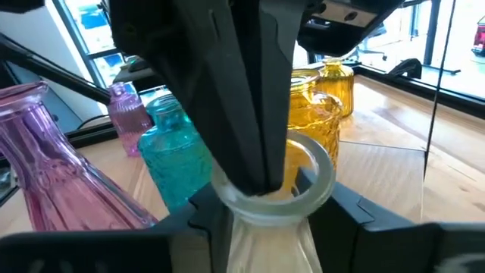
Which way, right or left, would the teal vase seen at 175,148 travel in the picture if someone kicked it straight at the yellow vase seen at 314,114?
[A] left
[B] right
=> B
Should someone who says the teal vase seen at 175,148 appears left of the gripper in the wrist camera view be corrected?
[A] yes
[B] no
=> B
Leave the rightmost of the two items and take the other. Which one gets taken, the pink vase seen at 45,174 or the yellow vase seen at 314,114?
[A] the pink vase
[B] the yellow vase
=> A
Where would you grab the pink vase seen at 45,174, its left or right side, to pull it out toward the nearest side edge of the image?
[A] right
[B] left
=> B
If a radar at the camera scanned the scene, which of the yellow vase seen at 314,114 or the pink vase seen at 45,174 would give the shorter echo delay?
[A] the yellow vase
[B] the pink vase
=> B
